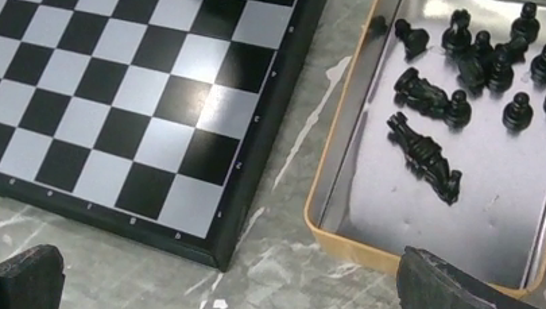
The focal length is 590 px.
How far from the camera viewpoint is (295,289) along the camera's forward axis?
334 mm

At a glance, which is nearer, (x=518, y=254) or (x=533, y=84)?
(x=518, y=254)

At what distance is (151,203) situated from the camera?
0.355 m

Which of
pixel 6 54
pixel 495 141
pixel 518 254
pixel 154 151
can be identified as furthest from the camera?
pixel 6 54

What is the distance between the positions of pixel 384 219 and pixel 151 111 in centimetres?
16.3

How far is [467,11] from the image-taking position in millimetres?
348

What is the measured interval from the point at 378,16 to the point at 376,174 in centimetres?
9.1

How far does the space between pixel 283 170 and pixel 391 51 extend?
10.1 cm

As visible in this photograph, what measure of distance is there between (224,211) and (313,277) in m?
0.064

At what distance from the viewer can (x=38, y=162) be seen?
38.3 centimetres

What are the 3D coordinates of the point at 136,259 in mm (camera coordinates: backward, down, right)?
(-361, 66, -86)

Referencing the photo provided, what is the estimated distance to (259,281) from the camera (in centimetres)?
34.0

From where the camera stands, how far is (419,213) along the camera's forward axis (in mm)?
335

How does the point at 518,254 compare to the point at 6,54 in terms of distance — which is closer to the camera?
the point at 518,254

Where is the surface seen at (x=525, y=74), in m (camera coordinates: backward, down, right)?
(-0.351, -0.046, 0.147)

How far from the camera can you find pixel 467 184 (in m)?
0.336

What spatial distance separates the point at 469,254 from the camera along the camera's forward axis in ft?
1.053

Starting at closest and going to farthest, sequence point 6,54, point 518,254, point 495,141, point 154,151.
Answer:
point 518,254 < point 495,141 < point 154,151 < point 6,54

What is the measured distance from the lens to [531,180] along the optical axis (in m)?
0.329

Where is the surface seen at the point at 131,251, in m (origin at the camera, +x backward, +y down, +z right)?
(-0.363, 0.061, -0.090)

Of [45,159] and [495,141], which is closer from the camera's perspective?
[495,141]

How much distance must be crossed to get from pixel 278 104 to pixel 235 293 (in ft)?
0.388

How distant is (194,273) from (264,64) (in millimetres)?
138
